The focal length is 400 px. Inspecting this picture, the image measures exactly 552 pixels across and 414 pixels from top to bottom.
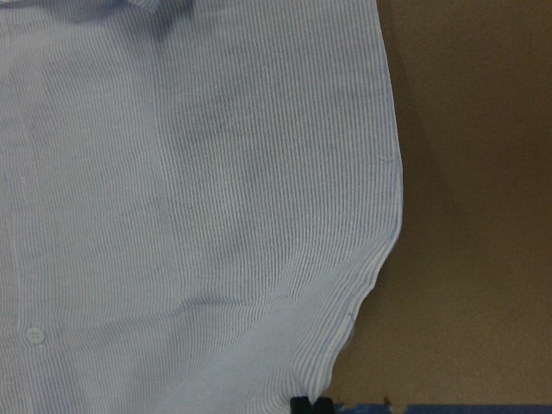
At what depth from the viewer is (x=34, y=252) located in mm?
298

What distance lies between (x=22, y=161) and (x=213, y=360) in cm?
20.2

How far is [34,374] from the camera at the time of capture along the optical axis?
298 millimetres

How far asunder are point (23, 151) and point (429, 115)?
0.28 meters

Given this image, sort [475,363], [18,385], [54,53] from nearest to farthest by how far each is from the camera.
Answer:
[475,363]
[54,53]
[18,385]

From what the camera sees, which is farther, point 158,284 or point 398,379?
point 158,284

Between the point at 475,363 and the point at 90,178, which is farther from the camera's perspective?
the point at 90,178

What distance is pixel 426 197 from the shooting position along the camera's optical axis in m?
0.24

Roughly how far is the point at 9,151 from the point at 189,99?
149 mm

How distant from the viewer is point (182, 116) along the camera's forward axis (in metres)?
0.26

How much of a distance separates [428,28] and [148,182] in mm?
199

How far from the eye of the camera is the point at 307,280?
0.24m

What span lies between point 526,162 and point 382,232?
8.9cm

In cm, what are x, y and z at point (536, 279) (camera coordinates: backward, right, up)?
(-23.1, 15.1, -4.3)

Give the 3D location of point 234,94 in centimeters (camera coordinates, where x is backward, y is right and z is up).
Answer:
(-25.4, -2.7, 7.1)

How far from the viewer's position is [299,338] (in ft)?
0.60

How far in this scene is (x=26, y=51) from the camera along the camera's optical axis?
0.928 feet

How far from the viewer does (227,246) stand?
26.5 cm

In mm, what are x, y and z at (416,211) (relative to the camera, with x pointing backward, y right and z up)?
(-241, 84, -4)

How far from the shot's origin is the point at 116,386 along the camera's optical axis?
287mm

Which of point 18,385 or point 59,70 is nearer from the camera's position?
point 59,70

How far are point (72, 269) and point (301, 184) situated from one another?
18.0 centimetres

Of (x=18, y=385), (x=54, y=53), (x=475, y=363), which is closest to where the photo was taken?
(x=475, y=363)
